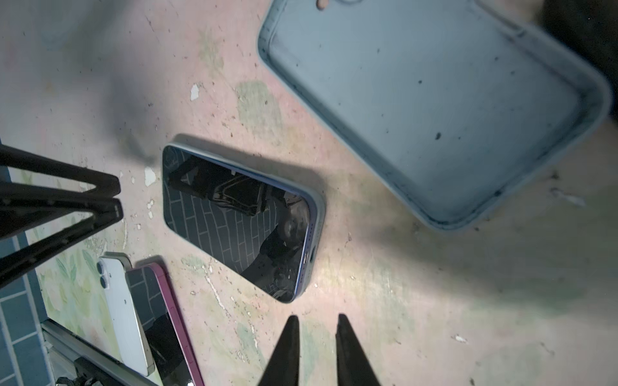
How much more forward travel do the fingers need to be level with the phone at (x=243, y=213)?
2.9 in
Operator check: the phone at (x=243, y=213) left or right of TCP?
left
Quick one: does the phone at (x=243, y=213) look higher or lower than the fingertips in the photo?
higher
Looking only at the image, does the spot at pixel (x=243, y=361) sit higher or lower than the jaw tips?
lower
